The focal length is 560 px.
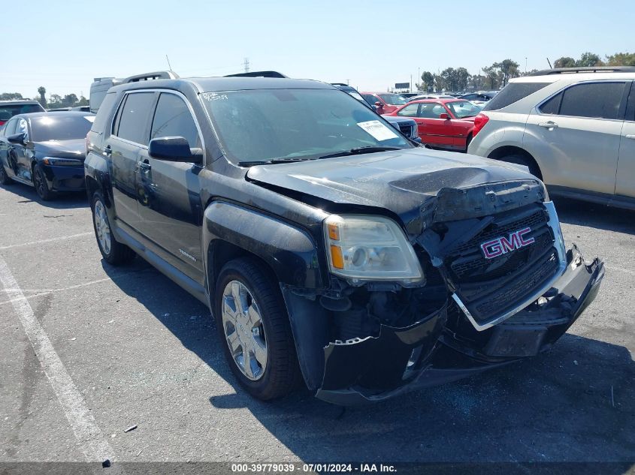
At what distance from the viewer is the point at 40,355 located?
406 cm

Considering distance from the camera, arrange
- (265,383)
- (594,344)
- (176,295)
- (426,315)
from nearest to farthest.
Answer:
(426,315)
(265,383)
(594,344)
(176,295)

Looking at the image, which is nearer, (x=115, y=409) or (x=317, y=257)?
(x=317, y=257)

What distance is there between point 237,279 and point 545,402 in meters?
1.88

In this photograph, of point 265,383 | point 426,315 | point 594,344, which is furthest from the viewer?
point 594,344

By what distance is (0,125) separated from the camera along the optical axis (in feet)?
57.2

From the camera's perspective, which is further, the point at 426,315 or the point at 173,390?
the point at 173,390

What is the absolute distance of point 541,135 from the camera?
23.6 feet

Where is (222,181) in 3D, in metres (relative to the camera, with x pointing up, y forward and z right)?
(0.34, 3.41, -0.58)

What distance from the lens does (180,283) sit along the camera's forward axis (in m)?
4.20

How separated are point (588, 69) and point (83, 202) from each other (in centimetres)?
838

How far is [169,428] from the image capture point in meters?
3.11

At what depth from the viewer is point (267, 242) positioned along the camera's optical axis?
2879 millimetres

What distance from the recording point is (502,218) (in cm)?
299

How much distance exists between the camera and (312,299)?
106 inches

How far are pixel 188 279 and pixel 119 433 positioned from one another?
1262 mm

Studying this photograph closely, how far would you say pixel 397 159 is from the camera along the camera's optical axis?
362 cm

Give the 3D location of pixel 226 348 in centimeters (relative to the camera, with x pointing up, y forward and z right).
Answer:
(-70, 351, -57)

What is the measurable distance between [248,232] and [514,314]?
1458 mm

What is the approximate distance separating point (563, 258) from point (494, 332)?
0.81 meters

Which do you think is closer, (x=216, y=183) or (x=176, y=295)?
(x=216, y=183)

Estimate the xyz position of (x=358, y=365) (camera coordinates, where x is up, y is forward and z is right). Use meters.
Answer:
(-0.59, 2.57, 0.19)

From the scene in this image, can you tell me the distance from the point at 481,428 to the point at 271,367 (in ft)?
3.78
